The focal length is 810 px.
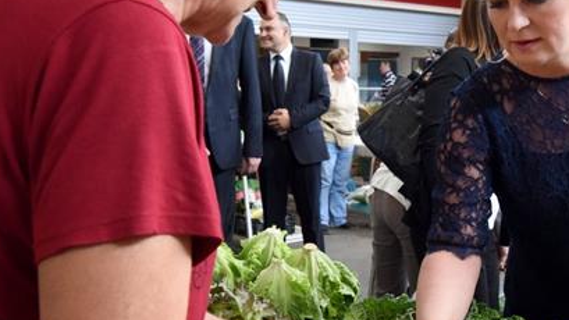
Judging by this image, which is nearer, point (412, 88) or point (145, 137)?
point (145, 137)

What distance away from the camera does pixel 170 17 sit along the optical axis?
88 cm

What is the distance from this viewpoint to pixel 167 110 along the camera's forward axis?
0.82 meters

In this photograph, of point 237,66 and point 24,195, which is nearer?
point 24,195

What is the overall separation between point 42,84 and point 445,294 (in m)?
1.24

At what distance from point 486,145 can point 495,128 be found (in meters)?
0.05

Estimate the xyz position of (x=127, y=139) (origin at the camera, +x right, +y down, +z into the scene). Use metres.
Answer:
(-0.14, -0.02, 0.79)

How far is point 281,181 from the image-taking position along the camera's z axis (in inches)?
246

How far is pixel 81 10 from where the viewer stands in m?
0.85

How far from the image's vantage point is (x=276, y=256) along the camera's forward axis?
2809 millimetres

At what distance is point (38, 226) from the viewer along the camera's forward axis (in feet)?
2.70

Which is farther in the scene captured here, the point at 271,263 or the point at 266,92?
the point at 266,92

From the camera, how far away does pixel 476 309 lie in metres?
1.98

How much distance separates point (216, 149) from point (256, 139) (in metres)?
0.71

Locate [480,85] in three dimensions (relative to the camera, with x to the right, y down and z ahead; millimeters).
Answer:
(498, -190, 2003)

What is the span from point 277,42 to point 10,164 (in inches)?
220

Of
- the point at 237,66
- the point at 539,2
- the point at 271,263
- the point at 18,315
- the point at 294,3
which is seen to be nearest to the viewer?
the point at 18,315

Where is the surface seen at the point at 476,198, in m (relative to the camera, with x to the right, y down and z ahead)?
(0.47, 0.09, 1.94)

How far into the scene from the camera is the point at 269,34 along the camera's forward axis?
20.8ft

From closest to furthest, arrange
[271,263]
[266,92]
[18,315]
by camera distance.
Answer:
[18,315], [271,263], [266,92]

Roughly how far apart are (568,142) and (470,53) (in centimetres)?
146

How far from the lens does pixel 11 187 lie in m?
0.90

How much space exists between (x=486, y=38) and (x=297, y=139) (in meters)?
2.89
